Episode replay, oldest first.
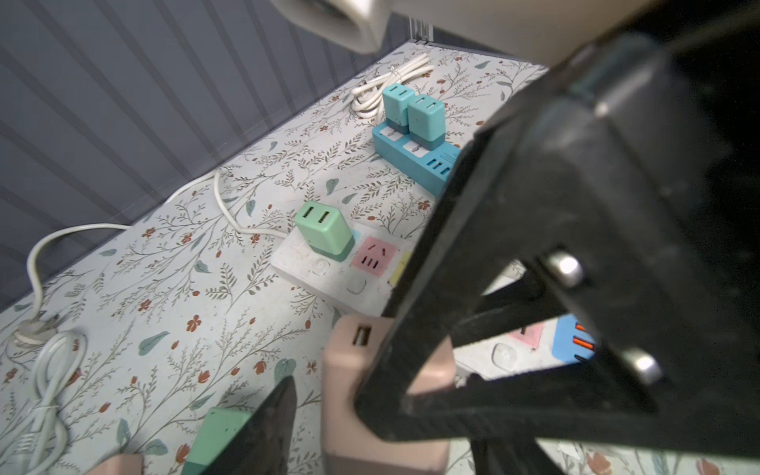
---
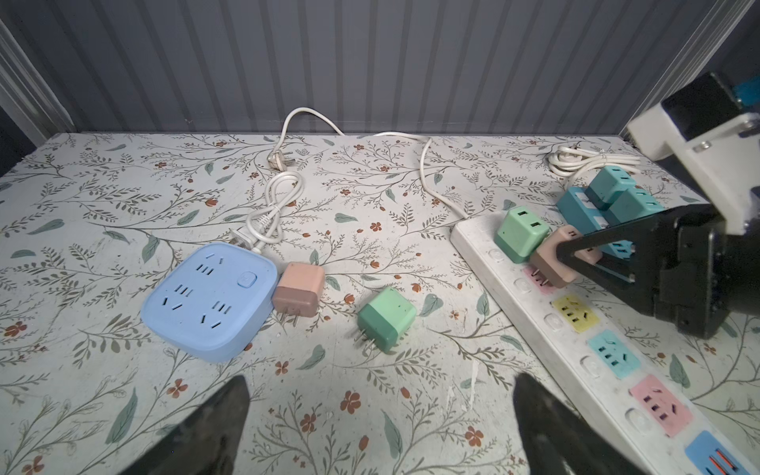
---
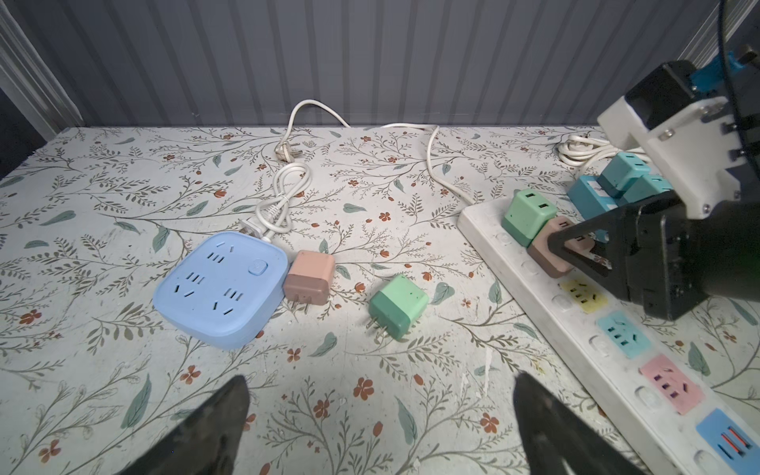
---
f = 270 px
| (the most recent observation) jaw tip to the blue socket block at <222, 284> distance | 210 mm. |
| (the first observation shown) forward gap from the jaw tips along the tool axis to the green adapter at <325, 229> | 138 mm. |
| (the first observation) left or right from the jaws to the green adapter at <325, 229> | Left. |
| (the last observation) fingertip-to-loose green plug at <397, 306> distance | 155 mm. |
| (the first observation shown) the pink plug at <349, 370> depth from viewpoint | 77 mm. |
